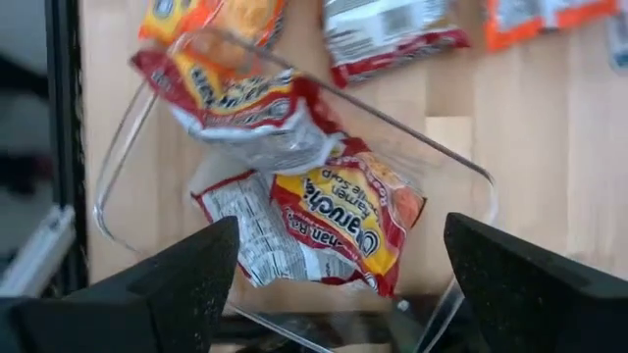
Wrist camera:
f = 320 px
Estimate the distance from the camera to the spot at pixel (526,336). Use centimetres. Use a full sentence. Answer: Looking through the camera, the spot at pixel (526,336) is about 7.1 centimeters away.
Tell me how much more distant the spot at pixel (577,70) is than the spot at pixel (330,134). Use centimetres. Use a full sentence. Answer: The depth of the spot at pixel (577,70) minus the depth of the spot at pixel (330,134) comes out to 10.0 centimeters.
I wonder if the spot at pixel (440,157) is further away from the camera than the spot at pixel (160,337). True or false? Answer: True.
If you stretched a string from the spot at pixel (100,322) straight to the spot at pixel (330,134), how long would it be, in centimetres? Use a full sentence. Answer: distance from the spot at pixel (100,322) to the spot at pixel (330,134) is roughly 17.2 centimeters
